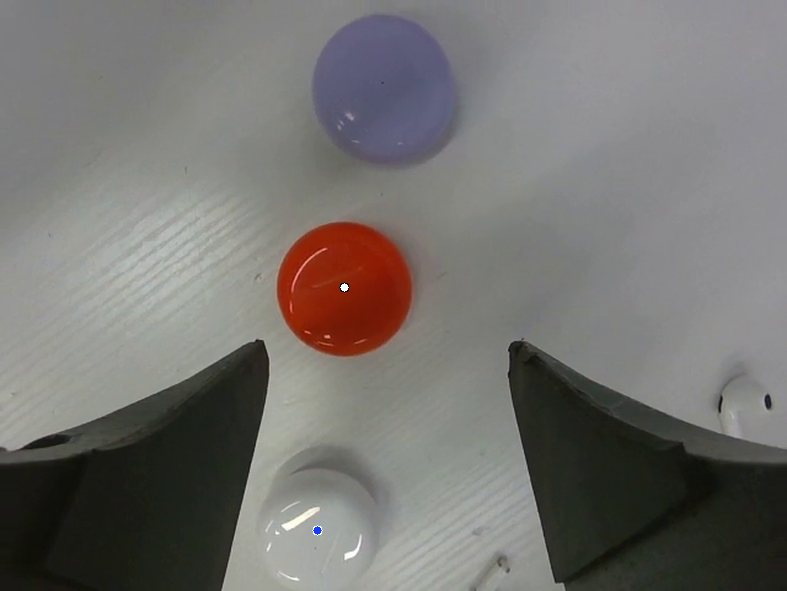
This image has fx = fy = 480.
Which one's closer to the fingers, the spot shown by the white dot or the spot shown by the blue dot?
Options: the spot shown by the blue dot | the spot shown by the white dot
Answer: the spot shown by the white dot
